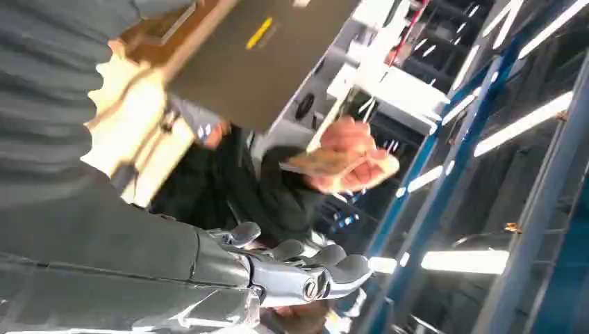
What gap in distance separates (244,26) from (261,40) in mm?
62

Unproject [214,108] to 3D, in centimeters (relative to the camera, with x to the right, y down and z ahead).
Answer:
(-13.2, -9.9, 49.6)

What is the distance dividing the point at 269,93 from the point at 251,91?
0.033 m

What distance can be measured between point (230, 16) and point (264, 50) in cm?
14.3

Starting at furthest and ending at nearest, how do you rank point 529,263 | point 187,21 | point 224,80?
point 529,263
point 224,80
point 187,21

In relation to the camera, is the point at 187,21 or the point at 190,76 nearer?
the point at 187,21

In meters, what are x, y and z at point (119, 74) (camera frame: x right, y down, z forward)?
(-0.285, -0.154, 0.484)

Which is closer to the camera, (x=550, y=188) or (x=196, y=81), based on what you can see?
(x=196, y=81)

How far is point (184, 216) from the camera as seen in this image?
0.963 metres

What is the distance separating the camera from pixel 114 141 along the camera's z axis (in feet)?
1.794

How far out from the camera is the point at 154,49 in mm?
338

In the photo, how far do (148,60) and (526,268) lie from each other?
8.709ft

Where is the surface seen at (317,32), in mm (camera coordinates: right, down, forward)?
(39, -231, 506)

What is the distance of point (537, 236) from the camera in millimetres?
2148

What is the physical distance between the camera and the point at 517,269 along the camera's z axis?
2.106 meters

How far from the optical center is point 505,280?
209.3 centimetres

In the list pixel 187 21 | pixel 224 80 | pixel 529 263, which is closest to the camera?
pixel 187 21

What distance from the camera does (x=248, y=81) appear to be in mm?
501

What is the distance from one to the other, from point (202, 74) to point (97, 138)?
20.8 centimetres

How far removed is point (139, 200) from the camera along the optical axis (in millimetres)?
708

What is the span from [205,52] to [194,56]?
25 millimetres

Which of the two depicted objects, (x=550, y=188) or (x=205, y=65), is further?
(x=550, y=188)

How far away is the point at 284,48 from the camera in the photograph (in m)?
0.511
